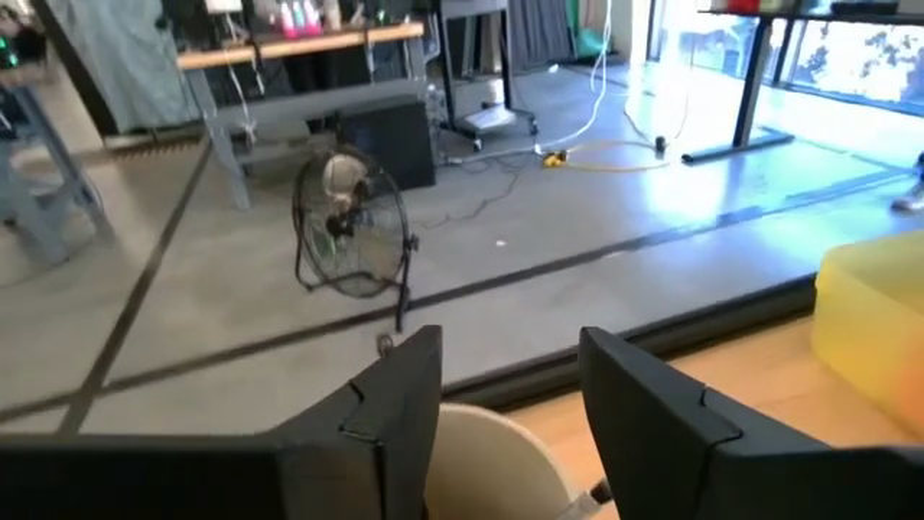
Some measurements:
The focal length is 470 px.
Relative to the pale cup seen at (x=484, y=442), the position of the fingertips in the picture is higher.
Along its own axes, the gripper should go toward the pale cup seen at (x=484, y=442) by 0.004 m left and 0.050 m down.
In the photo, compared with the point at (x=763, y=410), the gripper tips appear higher.
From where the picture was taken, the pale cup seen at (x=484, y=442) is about 0.150 m away.
